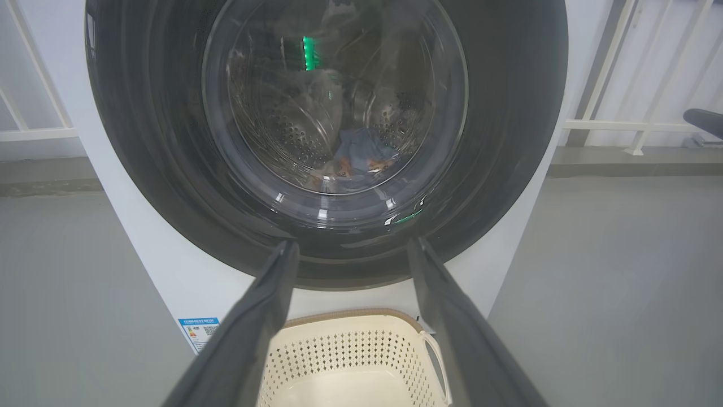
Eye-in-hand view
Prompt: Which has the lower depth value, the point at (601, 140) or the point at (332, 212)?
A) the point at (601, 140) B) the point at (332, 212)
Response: B) the point at (332, 212)

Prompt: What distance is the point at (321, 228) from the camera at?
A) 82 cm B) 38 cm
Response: B) 38 cm

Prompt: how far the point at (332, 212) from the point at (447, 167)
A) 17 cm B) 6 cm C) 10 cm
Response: A) 17 cm

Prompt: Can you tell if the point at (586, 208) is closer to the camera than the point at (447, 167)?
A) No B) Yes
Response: A) No

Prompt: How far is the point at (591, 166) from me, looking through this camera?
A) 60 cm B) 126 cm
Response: B) 126 cm

